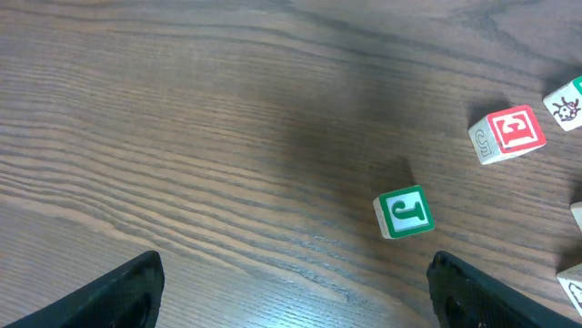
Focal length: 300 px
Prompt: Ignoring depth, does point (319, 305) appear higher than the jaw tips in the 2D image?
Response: No.

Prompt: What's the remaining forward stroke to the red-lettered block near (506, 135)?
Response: Approximately 11.6 centimetres.

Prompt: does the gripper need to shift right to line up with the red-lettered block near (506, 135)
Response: Yes.

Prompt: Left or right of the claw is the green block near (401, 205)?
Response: Right.

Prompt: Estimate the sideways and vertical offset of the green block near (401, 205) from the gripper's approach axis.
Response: 7.3 centimetres to the right, then 3.9 centimetres down.

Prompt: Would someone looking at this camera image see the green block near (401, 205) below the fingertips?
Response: No.

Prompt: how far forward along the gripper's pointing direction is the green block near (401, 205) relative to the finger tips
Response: Approximately 9.4 centimetres.

